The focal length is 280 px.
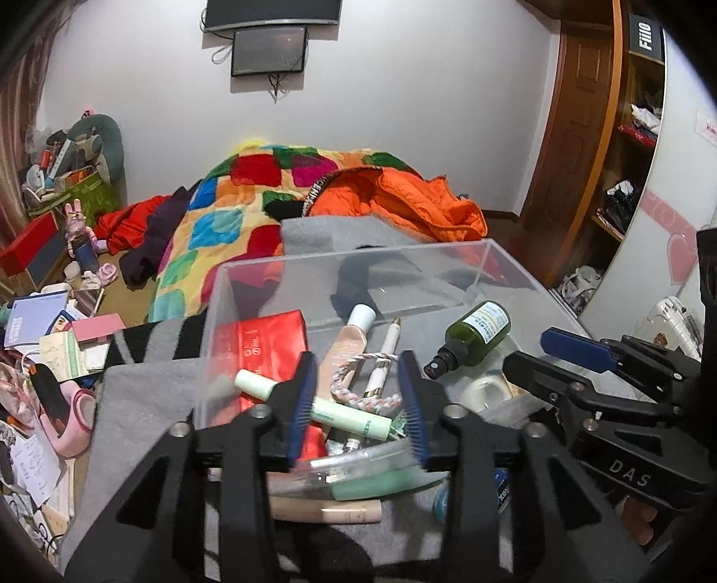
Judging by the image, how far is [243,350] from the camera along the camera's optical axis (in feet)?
0.640

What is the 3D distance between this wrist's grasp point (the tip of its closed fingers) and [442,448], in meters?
0.071

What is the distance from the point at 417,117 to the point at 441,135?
0.745ft

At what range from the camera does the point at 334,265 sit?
0.725 ft

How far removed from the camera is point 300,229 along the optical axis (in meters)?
0.389

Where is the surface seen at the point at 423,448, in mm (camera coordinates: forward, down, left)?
(66, 44, -18)

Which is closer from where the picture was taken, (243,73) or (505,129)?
(243,73)

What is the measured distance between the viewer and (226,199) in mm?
622

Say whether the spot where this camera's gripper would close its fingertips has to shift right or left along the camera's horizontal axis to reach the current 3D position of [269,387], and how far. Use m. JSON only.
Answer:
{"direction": "left", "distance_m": 0.058}

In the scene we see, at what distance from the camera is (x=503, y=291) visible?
0.800 ft

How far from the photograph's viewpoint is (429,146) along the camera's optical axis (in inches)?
66.15

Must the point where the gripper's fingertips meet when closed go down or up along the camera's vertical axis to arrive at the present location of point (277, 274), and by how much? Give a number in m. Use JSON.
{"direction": "up", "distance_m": 0.047}

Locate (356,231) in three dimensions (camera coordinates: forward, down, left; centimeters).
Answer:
(39.2, -8.4, 0.2)

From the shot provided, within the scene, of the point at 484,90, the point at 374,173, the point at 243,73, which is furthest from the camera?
the point at 484,90

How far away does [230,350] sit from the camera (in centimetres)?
17.6

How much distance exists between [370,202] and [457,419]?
0.494 meters

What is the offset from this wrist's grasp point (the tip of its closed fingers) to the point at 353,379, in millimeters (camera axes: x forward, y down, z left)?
(71, 33, 4)

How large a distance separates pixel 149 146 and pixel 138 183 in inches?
10.29

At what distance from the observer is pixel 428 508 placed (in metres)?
0.129

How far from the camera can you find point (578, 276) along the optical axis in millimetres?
1173

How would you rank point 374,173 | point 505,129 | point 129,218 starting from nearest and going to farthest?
point 374,173, point 129,218, point 505,129

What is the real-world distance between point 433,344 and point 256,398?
0.525ft

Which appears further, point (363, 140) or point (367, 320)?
point (363, 140)

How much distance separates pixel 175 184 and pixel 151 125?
438mm

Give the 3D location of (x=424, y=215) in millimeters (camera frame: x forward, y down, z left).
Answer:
(469, -132, -117)

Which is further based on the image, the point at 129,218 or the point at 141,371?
the point at 129,218

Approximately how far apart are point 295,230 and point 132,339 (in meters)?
0.269
